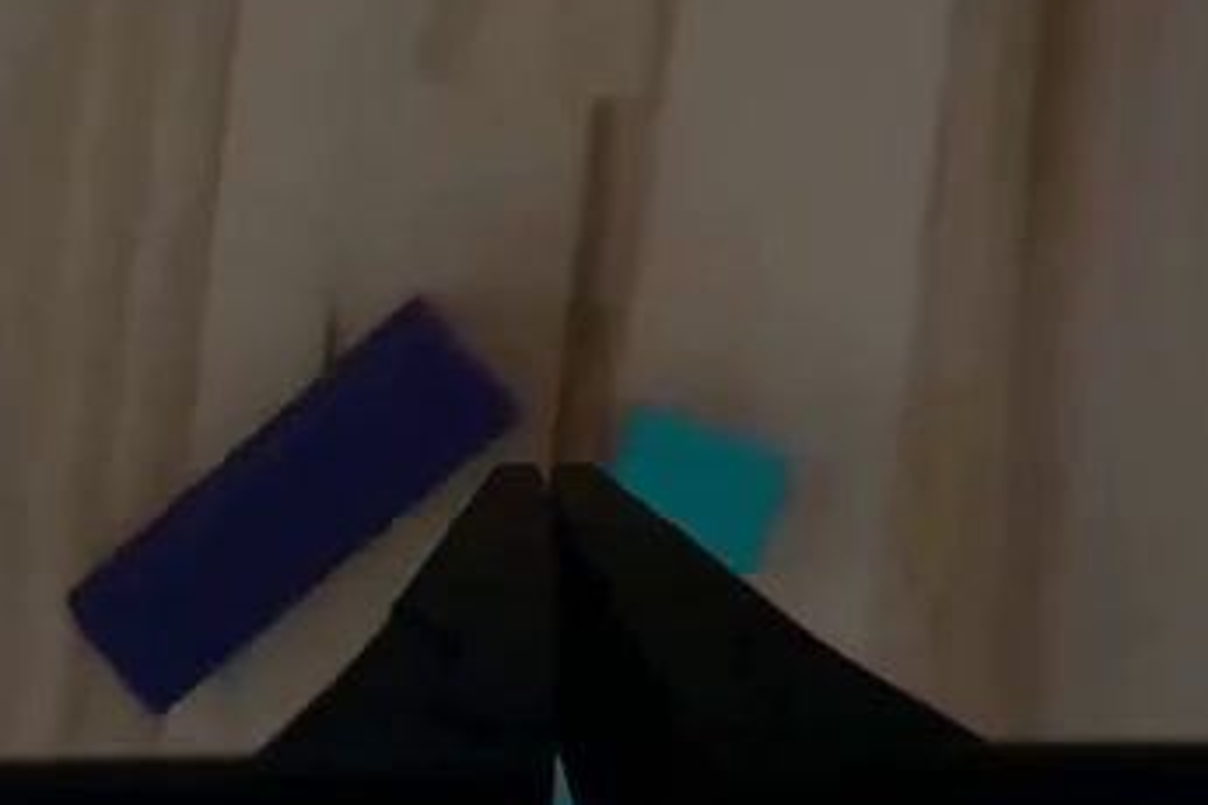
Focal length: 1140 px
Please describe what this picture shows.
The picture is a dim view of a black gripper over a wood-grained surface, with a dark blue or purple rectangular block to the left and a teal block partly hidden behind the gripper's right finger.
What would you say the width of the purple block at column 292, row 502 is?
I'd estimate 2.4cm.
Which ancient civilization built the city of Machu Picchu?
The Inca civilization
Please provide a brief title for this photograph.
Gripper Above a Wooden Surface
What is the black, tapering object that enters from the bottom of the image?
It is the gripper holding or carrying the camera, with its two fingers visible.
